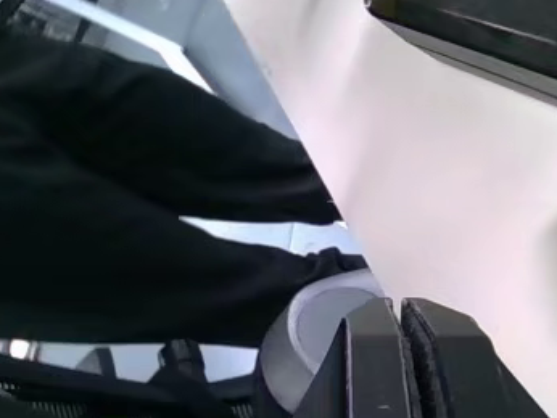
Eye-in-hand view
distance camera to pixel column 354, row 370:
2.8 in
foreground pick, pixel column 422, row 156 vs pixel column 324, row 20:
pixel column 422, row 156
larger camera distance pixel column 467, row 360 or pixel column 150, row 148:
pixel column 150, row 148
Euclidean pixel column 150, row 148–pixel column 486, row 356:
30.9 in
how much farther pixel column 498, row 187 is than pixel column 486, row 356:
3.6 in
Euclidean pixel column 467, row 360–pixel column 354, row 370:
0.5 in
